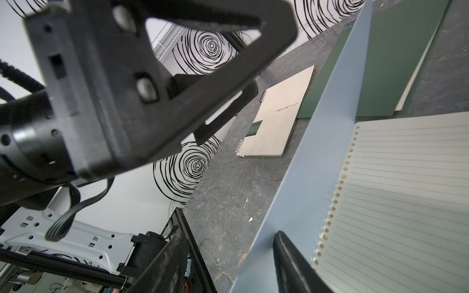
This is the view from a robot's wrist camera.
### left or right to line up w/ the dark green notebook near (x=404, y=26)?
Right.

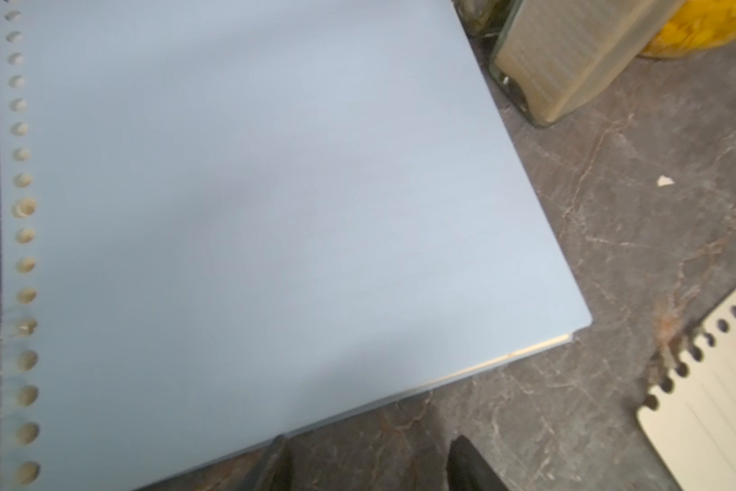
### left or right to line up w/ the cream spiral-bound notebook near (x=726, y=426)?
Right.

